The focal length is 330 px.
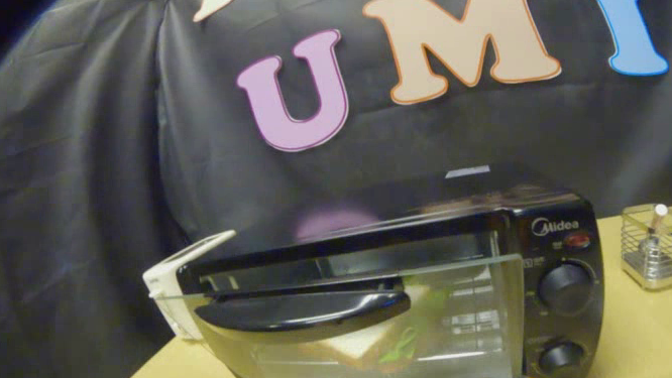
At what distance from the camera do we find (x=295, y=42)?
2.582ft

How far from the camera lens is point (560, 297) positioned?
15.2cm

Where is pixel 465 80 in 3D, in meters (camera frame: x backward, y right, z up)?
(-0.632, 0.250, 0.277)

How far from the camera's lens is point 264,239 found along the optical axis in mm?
296

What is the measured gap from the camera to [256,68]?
849mm

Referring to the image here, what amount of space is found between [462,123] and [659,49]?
1.780ft

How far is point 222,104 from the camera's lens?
0.909 m

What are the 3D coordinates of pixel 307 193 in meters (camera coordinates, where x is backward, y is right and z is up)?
(-0.849, -0.074, -0.010)

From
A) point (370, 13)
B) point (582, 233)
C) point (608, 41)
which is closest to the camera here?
point (582, 233)

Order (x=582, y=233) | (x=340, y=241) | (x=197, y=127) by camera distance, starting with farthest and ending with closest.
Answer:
1. (x=197, y=127)
2. (x=340, y=241)
3. (x=582, y=233)

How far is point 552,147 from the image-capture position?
1.921ft

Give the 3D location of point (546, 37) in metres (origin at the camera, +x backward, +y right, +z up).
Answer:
(-0.538, 0.396, 0.408)

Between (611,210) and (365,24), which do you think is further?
(365,24)

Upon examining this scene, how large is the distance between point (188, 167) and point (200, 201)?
0.417ft

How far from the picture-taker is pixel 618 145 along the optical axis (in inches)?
20.38

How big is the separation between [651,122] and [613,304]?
0.529 m

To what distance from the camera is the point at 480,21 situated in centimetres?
58.7

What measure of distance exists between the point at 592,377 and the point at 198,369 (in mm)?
590

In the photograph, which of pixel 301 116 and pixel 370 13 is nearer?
pixel 370 13

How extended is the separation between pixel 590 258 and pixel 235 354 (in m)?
0.312

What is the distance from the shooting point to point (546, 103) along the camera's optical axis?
1.876ft

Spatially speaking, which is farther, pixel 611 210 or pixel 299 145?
pixel 299 145

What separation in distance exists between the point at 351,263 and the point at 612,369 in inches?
10.77
